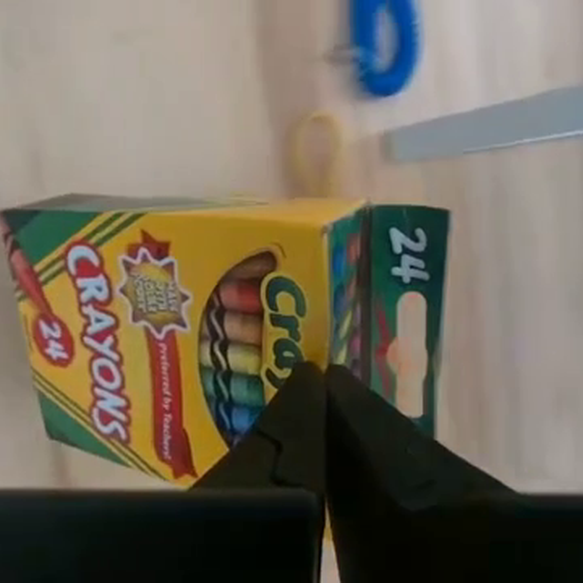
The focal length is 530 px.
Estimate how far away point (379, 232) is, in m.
0.124
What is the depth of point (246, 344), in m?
0.111
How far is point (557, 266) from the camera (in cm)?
34.1
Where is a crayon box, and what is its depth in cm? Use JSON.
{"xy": [182, 292], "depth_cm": 11.5}
